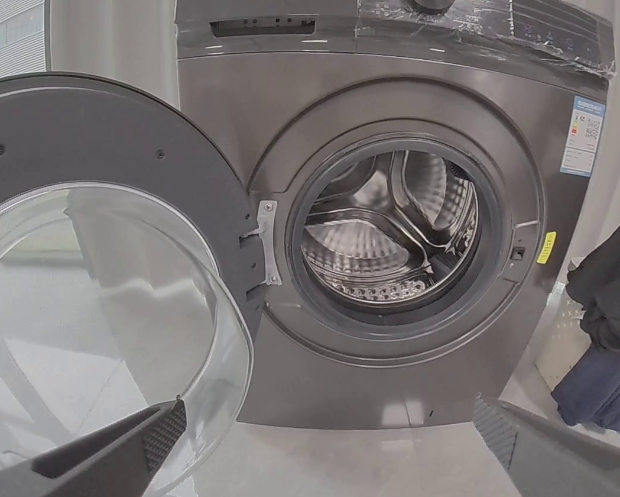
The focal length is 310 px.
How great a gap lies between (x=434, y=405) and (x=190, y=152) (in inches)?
25.37

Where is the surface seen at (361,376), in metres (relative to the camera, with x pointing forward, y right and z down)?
(0.536, 0.094, 0.236)

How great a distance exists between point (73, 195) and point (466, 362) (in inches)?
24.62

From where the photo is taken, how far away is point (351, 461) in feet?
1.853

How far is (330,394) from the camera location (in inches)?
22.24

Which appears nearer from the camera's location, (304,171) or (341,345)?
(304,171)

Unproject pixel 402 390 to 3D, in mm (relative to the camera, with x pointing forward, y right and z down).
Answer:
(553, 179, 280)

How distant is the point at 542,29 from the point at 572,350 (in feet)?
2.393

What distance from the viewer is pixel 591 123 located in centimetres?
31.1

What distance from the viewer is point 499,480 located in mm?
483

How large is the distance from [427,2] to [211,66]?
25.3 cm

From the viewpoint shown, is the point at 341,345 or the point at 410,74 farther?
the point at 341,345

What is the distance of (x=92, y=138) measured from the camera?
0.649 feet

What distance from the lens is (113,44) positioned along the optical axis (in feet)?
2.232

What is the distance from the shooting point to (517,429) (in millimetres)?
67

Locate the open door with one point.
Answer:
(53,270)

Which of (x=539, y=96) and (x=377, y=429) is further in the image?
(x=377, y=429)

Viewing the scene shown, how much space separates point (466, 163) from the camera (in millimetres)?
357
